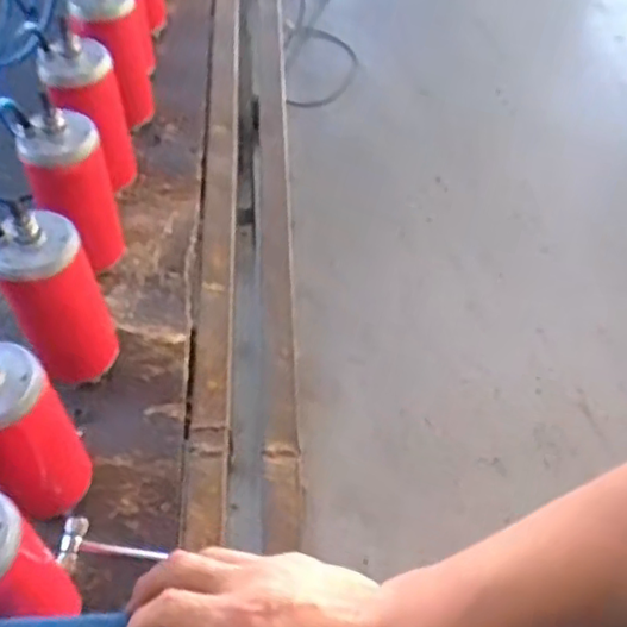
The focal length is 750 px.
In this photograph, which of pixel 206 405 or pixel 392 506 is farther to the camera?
pixel 392 506

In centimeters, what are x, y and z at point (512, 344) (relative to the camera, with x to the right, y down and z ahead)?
(44.7, 6.9, 170.5)

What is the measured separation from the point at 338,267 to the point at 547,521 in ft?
4.586

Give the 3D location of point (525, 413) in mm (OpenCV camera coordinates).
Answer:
(445, 210, 1593)

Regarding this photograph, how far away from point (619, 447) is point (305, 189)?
3.061 ft

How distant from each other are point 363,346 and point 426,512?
0.395 m

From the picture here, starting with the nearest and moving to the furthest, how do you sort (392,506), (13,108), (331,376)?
(13,108) → (392,506) → (331,376)

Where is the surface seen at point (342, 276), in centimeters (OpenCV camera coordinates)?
(6.7, -8.7, 177.9)

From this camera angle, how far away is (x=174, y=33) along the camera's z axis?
43.31 inches

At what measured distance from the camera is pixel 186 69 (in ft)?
3.483

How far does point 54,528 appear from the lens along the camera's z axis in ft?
2.122

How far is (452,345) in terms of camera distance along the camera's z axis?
168.0 centimetres

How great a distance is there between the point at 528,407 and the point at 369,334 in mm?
379

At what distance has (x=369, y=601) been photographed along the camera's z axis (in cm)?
42.4

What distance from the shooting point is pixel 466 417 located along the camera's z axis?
1.592 meters

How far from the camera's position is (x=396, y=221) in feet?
6.051

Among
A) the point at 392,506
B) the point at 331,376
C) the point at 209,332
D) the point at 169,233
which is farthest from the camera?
the point at 331,376

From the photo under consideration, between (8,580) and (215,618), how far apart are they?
25.9cm

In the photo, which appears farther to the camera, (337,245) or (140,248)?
(337,245)

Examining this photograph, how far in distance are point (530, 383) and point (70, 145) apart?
1191mm

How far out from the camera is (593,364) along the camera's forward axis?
5.380 feet

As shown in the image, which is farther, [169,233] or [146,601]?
[169,233]

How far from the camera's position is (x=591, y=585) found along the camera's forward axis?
1.268 ft
